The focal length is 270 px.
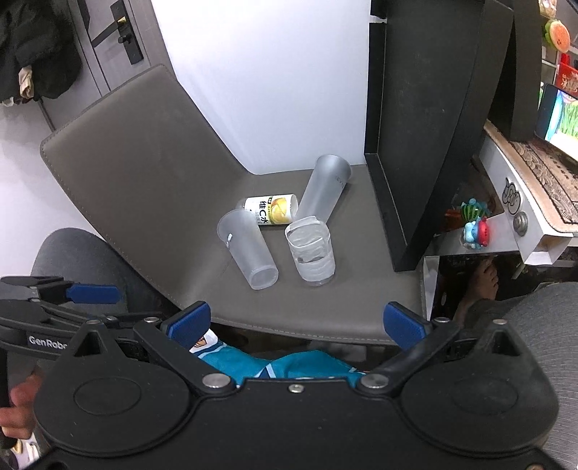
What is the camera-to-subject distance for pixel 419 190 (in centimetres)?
39.4

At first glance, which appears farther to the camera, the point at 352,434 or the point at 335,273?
the point at 335,273

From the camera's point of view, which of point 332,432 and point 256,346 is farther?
point 256,346

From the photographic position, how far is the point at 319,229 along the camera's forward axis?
16.44 inches

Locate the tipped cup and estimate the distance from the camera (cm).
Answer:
[249,250], 47.1 cm

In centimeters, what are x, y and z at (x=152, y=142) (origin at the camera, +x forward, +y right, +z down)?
(45.6, -28.7, -19.4)

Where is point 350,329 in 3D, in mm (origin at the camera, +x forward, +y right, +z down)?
(394, 82, 137)

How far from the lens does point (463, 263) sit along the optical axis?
2.033 feet

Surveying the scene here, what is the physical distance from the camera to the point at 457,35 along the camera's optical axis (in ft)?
0.61

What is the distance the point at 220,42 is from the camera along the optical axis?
480 mm

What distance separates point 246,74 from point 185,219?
368 mm

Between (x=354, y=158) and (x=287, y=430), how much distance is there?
702 mm

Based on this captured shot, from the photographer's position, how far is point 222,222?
0.52 metres

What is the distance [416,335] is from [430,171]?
0.33 meters

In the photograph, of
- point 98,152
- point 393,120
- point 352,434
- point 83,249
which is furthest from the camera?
point 393,120

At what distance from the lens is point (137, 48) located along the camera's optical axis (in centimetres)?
48.5

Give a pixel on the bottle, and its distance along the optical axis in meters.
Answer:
[271, 210], 0.544 meters

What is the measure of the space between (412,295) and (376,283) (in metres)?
0.06

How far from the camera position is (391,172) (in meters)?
0.54
